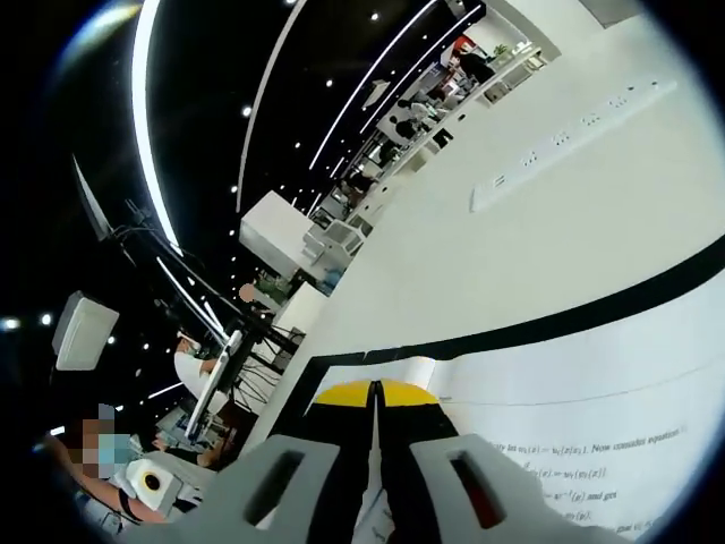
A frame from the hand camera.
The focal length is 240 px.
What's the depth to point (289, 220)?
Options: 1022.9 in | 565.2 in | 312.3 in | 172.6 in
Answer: 172.6 in
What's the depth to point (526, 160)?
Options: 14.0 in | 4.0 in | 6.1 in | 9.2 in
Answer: 6.1 in
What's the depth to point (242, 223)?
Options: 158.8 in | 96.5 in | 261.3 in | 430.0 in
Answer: 158.8 in
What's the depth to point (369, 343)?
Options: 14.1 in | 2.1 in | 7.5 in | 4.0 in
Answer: 7.5 in
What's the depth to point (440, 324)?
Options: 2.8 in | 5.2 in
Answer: 5.2 in
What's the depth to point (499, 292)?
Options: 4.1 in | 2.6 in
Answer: 4.1 in
